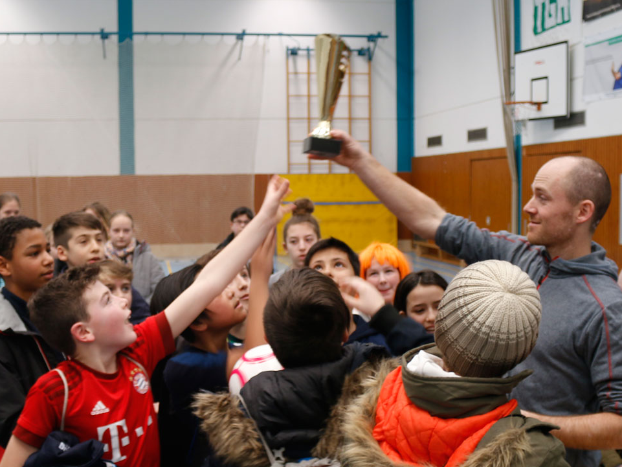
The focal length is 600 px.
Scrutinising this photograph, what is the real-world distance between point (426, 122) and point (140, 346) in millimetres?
12780

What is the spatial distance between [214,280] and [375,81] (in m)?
13.0

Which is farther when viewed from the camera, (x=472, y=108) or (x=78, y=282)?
(x=472, y=108)

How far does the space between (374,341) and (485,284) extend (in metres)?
0.80

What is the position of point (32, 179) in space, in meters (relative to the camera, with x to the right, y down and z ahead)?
(-4.25, -0.83, 9.04)

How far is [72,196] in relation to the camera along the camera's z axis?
8.82 meters

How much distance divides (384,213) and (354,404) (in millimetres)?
12810

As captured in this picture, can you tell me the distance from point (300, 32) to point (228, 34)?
2.61m

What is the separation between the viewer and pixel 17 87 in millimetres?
9103

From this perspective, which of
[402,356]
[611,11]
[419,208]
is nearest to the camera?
[402,356]

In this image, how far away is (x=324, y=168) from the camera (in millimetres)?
14185

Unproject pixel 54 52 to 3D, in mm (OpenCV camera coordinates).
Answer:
(-3904, -2750, 9089)

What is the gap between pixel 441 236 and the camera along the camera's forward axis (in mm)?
2223

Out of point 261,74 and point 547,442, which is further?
point 261,74

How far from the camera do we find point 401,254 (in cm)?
342

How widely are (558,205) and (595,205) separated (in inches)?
4.5

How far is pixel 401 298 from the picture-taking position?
2.79 m

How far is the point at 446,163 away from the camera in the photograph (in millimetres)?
13096

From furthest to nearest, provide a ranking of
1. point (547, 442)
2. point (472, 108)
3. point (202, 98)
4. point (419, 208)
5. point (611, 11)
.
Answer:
point (472, 108), point (202, 98), point (611, 11), point (419, 208), point (547, 442)

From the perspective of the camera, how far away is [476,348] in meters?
1.11

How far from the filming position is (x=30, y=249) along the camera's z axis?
2608 millimetres

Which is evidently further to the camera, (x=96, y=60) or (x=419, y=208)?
(x=96, y=60)

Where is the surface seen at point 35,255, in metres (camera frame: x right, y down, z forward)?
(-1.21, 0.10, 2.61)
